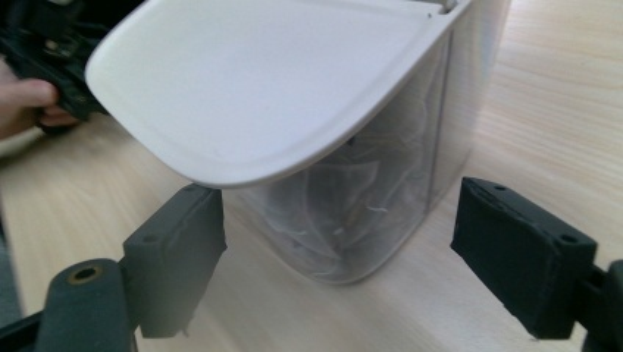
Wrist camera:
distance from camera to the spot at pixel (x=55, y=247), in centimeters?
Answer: The distance between the lens and the spot at pixel (x=55, y=247) is 24.3 centimeters.
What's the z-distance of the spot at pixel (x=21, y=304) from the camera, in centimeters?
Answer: The camera sees the spot at pixel (x=21, y=304) at a depth of 21.6 centimeters.
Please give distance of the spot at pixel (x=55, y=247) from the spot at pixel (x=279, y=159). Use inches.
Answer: The Euclidean distance from the spot at pixel (x=55, y=247) to the spot at pixel (x=279, y=159) measures 9.9 inches.
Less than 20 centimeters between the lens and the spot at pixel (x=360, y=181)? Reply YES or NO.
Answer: YES
